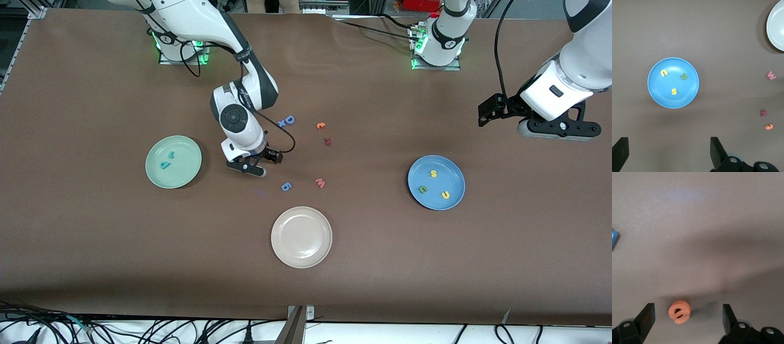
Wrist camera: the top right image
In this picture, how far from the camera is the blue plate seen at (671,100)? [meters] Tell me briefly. The distance between the lens and the blue plate seen at (671,100) is 0.557 m.
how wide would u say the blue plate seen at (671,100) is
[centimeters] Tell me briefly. The blue plate seen at (671,100) measures 19.7 cm across.
